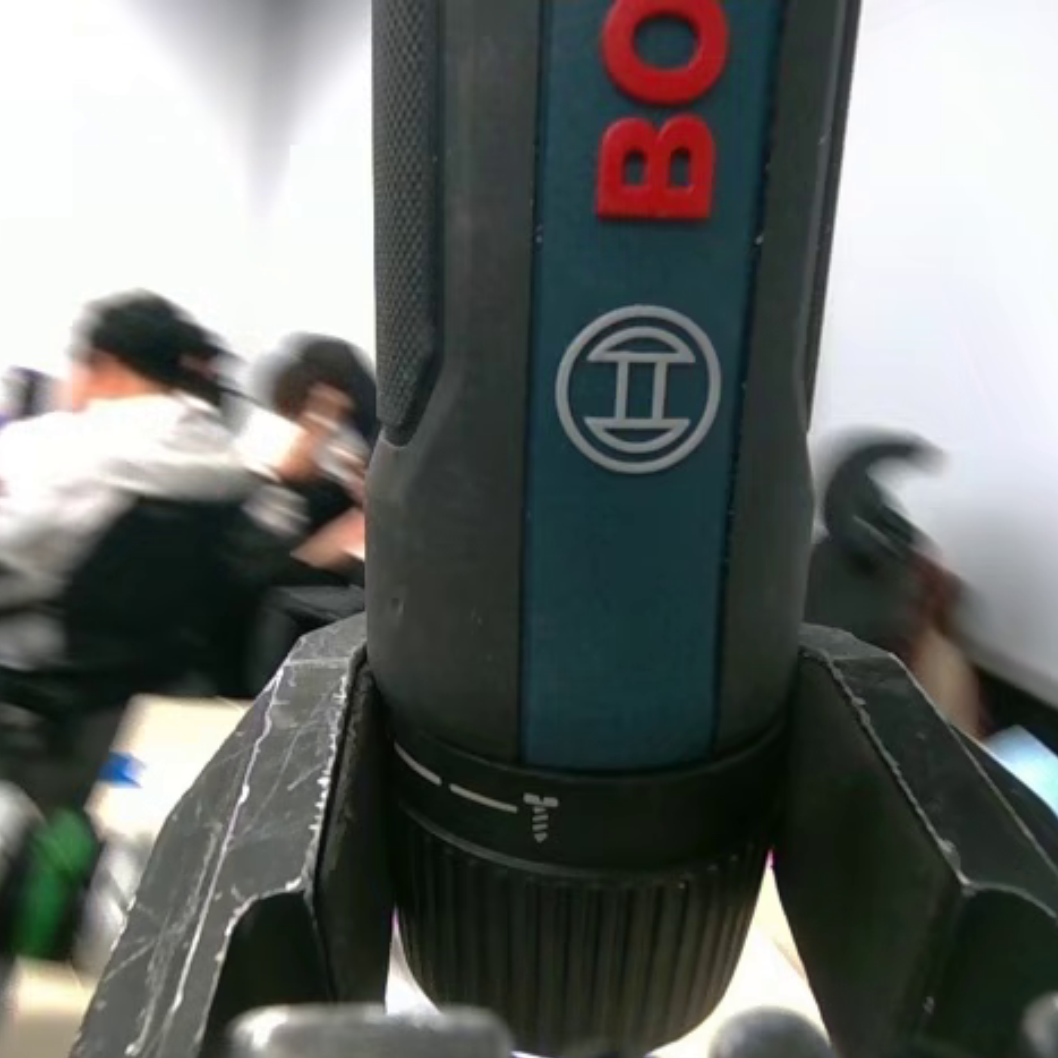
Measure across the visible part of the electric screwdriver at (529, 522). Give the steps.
Real span ~ 3.5 cm
Edges: (367, 520), (809, 527)
Span in the image = sqrt((809 - 367)**2 + (527 - 520)**2) = 442 px
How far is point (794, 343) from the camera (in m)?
0.064
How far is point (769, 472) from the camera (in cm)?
6.6
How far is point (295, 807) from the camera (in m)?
0.061
